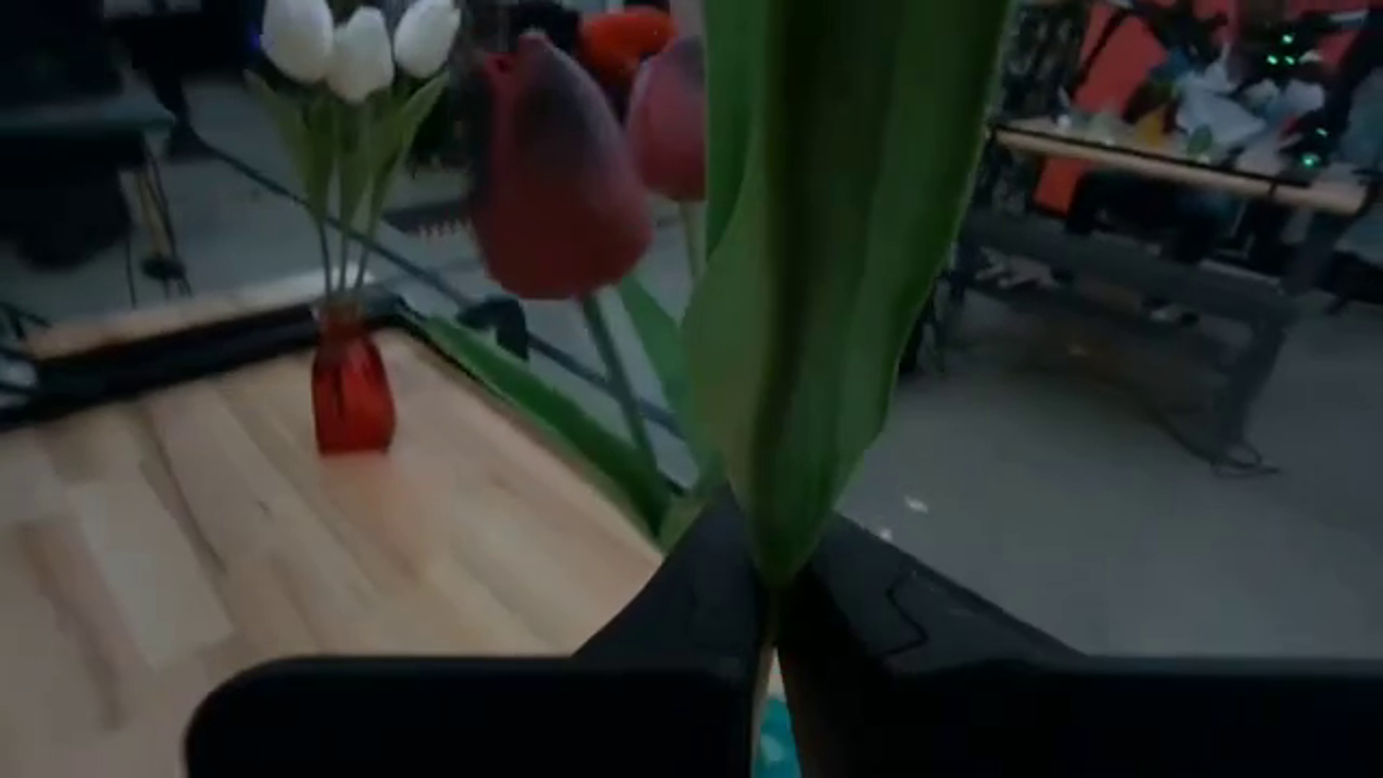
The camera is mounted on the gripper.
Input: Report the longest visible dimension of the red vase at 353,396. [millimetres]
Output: About 109 millimeters.
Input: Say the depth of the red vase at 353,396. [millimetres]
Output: Around 525 millimeters.
